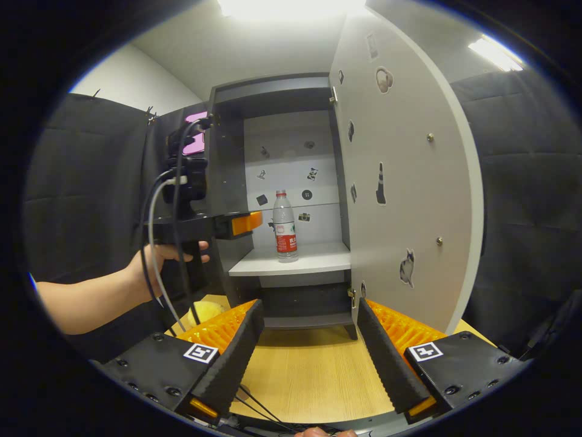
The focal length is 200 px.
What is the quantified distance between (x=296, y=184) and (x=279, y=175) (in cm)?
7.9

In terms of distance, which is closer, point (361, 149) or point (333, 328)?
point (361, 149)

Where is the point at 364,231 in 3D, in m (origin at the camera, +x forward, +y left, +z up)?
(0.332, -0.133, -0.027)

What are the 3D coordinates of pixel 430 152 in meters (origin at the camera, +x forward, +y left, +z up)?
(0.117, -0.109, 0.062)

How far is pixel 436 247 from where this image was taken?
0.407 feet

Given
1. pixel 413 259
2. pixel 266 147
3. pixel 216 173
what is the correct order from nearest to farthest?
pixel 413 259 < pixel 216 173 < pixel 266 147

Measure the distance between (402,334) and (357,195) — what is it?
308 millimetres

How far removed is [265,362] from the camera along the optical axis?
1.445 feet

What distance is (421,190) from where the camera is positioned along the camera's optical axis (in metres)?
0.142

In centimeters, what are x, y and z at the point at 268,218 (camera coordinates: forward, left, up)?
(74.0, 8.7, -0.1)

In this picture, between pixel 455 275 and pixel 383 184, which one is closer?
pixel 455 275

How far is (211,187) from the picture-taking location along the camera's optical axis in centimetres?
45.6

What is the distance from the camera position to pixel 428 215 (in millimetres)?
134

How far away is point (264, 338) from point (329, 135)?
35.46 inches

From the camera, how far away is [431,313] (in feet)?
0.397

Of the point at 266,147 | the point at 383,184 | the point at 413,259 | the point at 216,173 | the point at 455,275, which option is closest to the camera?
the point at 455,275

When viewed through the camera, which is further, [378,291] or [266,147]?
[266,147]

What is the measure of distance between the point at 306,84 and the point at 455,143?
0.543 m

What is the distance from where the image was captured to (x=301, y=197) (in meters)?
0.726

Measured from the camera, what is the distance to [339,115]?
0.393m

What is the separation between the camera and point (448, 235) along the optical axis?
0.353ft

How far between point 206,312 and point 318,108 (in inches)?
38.88

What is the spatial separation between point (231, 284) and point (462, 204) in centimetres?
53.8
